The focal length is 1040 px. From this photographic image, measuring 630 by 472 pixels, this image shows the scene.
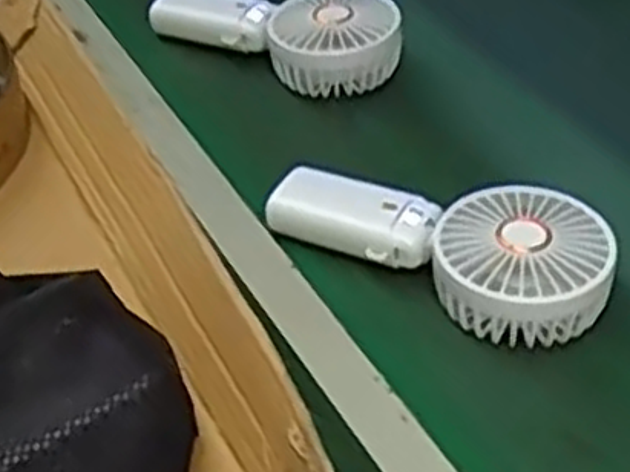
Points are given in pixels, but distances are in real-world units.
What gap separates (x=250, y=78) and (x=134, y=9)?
129 millimetres

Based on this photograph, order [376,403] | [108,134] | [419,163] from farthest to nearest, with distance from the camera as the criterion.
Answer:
[419,163] > [108,134] > [376,403]

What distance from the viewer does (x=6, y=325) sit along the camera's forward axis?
1.441 ft

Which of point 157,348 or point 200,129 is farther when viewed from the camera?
point 200,129

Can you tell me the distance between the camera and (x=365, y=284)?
56.7 centimetres

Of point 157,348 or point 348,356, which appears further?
point 348,356

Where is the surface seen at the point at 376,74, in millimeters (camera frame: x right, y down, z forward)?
(40, -107, 692)

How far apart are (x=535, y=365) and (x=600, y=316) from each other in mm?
42

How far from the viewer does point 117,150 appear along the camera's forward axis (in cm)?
59.8

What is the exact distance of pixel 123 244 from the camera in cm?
57.2

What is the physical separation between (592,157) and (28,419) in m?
0.390

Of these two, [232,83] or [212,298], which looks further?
[232,83]

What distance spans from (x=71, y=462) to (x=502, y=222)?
0.253m

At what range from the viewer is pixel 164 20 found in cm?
73.2

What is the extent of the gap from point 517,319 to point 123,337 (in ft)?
0.632

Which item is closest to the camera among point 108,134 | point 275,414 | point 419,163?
point 275,414

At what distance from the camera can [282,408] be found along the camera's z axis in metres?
0.438

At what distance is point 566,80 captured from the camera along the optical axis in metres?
0.685

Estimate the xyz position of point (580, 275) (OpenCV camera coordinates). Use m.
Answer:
(0.129, 0.019, 0.523)

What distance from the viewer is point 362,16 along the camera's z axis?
27.10 inches

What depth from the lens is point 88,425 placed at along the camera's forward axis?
425 mm

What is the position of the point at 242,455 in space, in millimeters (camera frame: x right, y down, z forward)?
(-32, 96, 459)

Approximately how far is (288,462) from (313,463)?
2.1cm
